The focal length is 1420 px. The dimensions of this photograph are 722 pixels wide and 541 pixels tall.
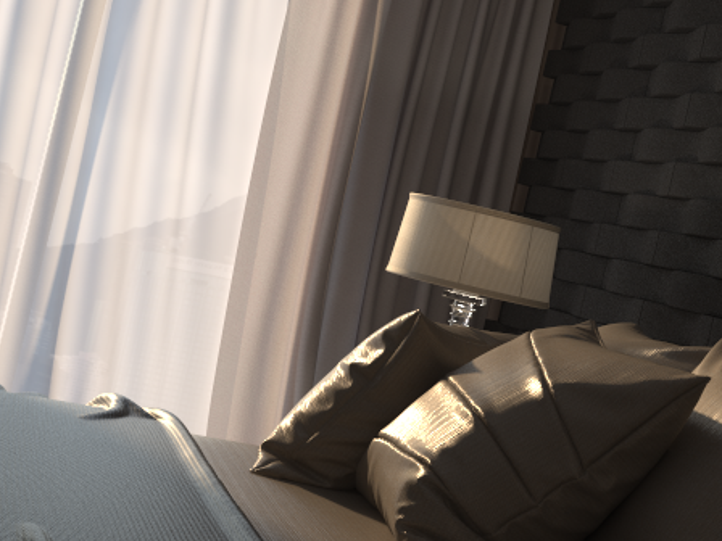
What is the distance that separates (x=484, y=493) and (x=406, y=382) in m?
0.43

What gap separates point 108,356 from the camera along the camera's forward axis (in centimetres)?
472

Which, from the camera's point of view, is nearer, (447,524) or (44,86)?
(447,524)

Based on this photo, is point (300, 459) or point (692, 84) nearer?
point (300, 459)

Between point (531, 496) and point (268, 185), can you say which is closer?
point (531, 496)

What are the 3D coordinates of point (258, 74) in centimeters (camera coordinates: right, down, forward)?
(-35, -67, 483)

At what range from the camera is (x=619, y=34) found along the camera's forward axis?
449cm

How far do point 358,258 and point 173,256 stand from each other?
2.10ft

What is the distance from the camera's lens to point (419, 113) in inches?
199

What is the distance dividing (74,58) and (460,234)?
1.55 meters

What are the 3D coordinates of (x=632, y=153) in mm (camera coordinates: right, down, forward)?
(835, -359, 4319)

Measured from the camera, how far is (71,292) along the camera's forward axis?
470 centimetres

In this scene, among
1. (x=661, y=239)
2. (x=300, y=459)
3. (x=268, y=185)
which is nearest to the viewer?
(x=300, y=459)

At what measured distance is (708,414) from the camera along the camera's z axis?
7.33 feet

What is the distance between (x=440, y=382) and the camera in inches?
96.9

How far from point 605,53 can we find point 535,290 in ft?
3.82

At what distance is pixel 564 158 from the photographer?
15.5 ft

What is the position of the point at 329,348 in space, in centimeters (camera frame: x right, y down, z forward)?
(-11, 27, 493)

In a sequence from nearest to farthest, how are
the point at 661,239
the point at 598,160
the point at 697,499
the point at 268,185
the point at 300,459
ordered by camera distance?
the point at 697,499 < the point at 300,459 < the point at 661,239 < the point at 598,160 < the point at 268,185

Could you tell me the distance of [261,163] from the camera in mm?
4837

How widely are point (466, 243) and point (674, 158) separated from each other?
2.36 feet

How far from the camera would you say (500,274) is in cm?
374

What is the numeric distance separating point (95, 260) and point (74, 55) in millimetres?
670
